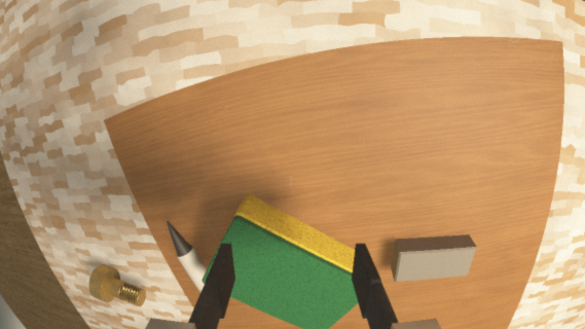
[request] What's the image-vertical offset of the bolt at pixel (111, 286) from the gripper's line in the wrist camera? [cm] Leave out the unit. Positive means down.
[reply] 9
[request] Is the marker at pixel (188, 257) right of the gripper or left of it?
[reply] left
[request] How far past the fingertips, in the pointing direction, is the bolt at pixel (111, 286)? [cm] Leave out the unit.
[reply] 7
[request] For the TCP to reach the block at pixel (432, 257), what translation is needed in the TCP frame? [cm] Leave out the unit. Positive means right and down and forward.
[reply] [10, 3, 4]
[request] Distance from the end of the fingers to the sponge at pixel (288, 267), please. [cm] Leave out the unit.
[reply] 5
